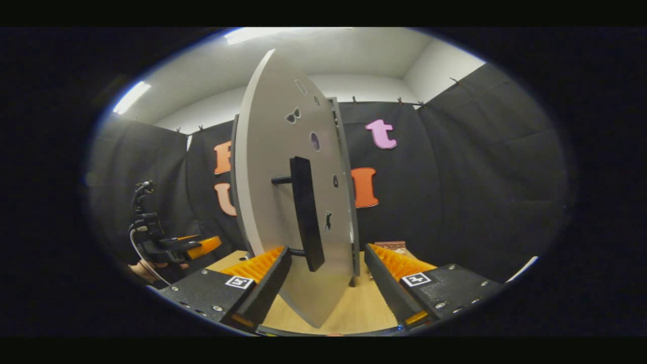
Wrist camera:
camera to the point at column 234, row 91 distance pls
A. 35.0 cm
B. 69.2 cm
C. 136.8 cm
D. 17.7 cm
C. 136.8 cm
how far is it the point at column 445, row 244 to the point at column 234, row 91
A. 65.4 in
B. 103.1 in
B. 103.1 in
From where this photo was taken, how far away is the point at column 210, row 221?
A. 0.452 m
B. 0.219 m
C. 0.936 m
C. 0.936 m
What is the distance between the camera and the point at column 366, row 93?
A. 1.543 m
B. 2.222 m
A. 1.543 m
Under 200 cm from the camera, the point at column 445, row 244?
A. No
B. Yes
B. Yes
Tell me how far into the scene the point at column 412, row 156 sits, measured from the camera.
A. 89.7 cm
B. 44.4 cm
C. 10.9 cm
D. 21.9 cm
A. 89.7 cm
